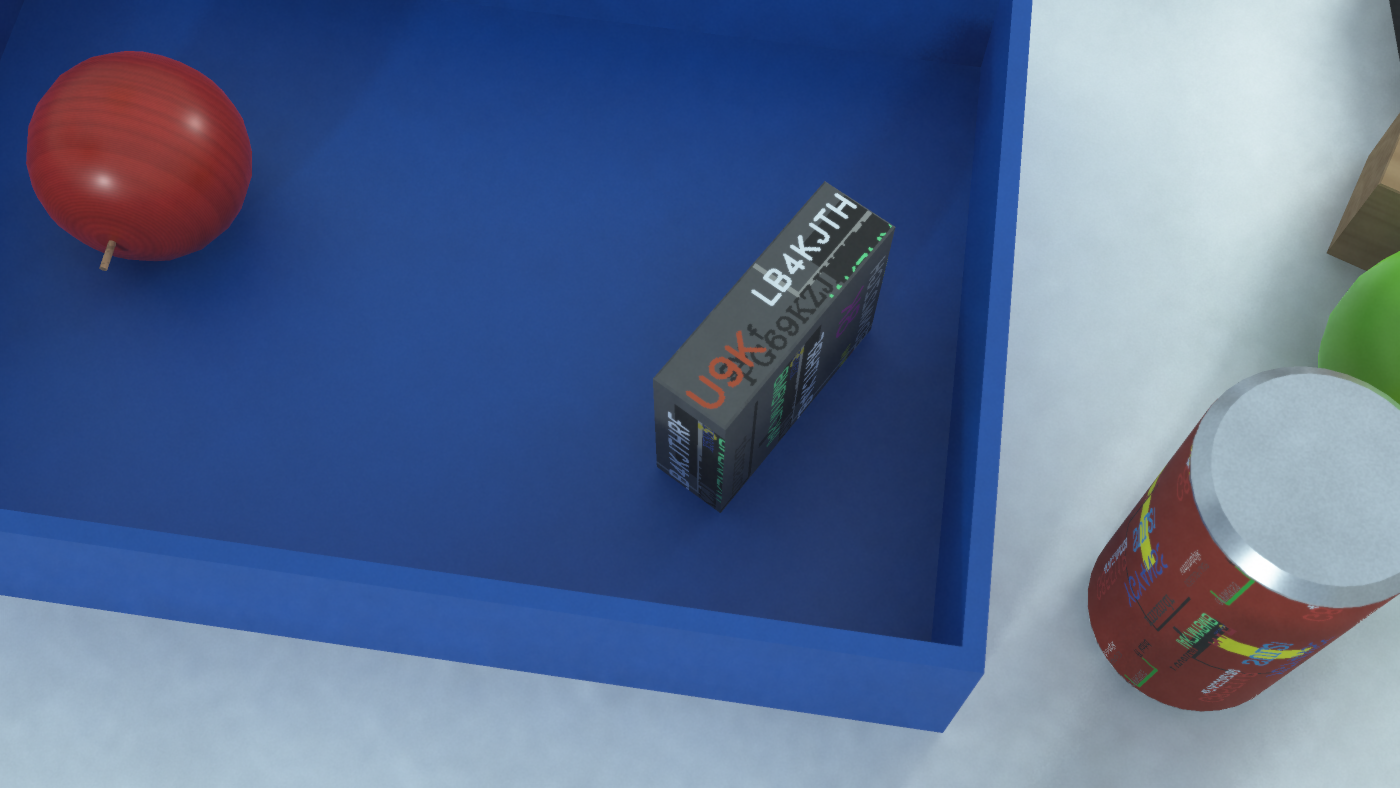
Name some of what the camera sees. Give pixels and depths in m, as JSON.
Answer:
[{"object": "can", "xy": [1254, 541], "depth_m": 0.390}]

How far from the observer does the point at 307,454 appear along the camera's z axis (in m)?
0.526

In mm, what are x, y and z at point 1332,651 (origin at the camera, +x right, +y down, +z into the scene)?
(204, 83, 504)

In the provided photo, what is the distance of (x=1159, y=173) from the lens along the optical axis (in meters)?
0.578

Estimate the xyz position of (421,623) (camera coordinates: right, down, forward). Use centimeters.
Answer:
(-8.2, 6.8, 46.3)

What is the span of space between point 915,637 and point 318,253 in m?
0.248

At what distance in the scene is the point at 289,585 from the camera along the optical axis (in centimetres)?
44.6

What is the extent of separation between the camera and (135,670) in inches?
19.62

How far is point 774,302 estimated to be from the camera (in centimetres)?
47.0

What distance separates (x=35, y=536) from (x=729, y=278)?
0.796 ft

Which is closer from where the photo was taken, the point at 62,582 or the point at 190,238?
the point at 62,582

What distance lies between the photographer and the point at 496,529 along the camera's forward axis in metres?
0.516

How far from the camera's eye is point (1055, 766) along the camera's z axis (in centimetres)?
48.8

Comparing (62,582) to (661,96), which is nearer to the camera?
(62,582)

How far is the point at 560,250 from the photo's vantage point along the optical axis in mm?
559

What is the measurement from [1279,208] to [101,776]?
0.447m

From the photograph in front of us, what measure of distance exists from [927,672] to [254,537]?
22.7 centimetres
